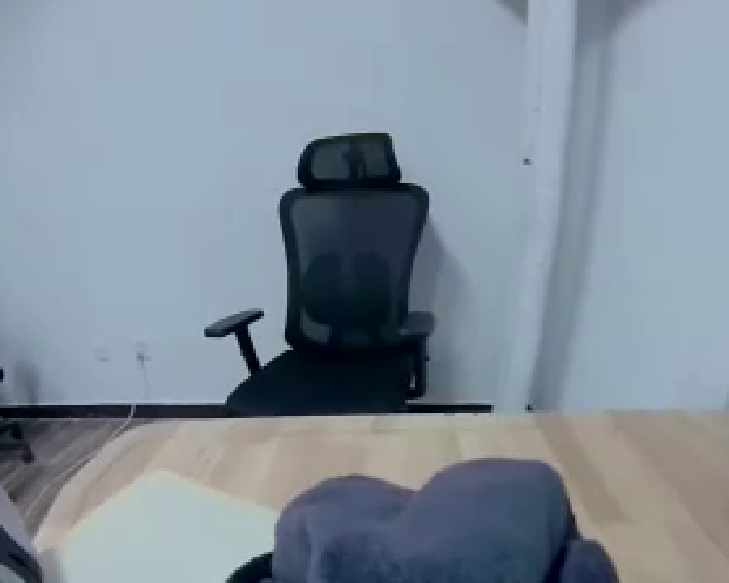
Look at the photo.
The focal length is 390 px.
how far point x=516, y=158 from point x=408, y=215
[m] Answer in a sentence.
Answer: The distance from point x=516, y=158 to point x=408, y=215 is 0.53 m.
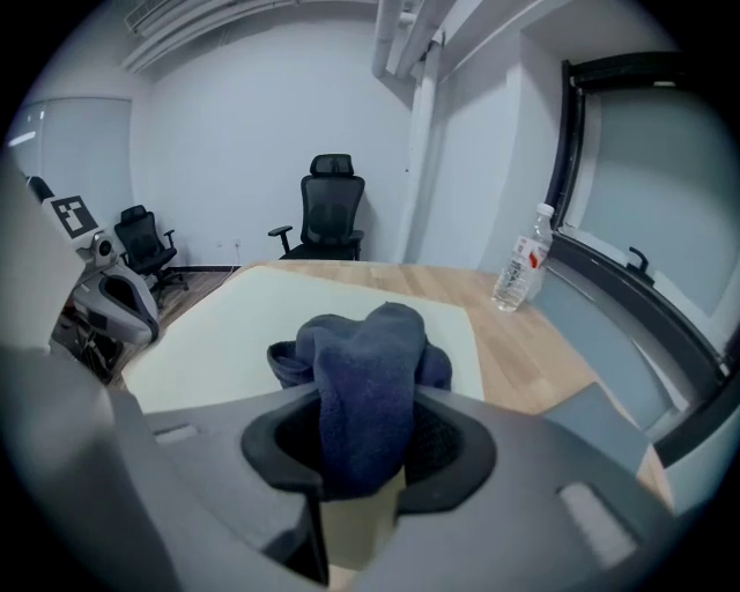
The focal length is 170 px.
how far point x=253, y=179 from point x=327, y=222
[m] Answer in a sentence.
Answer: The distance from point x=253, y=179 to point x=327, y=222 is 0.91 m.
